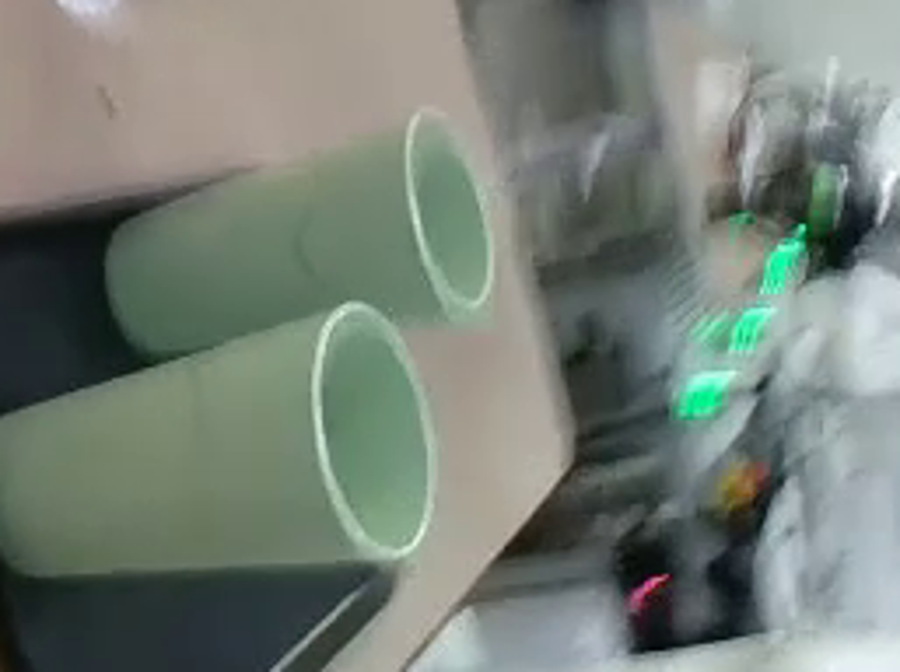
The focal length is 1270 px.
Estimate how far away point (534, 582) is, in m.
2.571
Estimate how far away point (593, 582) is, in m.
2.509
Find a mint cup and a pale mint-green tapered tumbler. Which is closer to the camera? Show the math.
Mint cup: pixel (281, 446), depth ~ 38.7 cm
Pale mint-green tapered tumbler: pixel (376, 222), depth ~ 48.9 cm
Comparison: 38.7 < 48.9
Closer to the camera: mint cup
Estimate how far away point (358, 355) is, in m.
0.450
